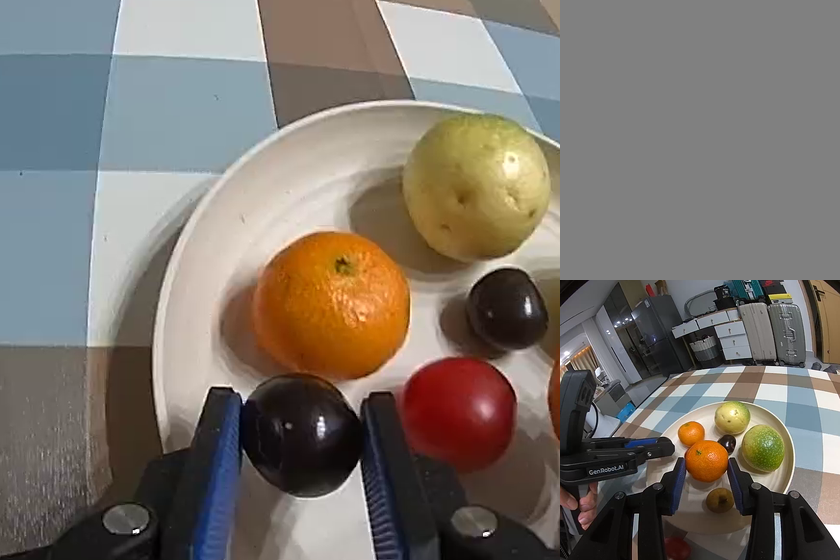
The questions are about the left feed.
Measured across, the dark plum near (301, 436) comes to 27 mm.
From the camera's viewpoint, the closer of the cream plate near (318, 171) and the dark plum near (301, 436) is the dark plum.
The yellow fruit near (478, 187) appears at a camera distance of 164 mm.
